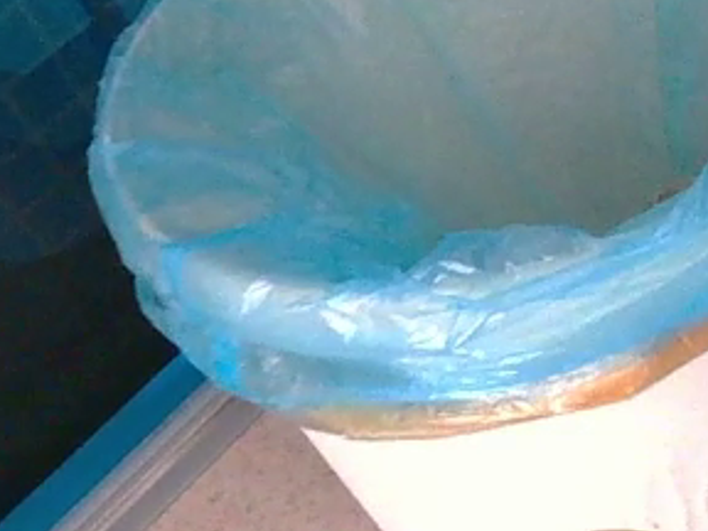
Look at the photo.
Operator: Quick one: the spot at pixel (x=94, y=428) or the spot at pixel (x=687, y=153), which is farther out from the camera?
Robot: the spot at pixel (x=94, y=428)
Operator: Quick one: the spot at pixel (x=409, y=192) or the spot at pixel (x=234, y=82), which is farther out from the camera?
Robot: the spot at pixel (x=409, y=192)
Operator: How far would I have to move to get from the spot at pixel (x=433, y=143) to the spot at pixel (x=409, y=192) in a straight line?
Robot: 2.7 cm
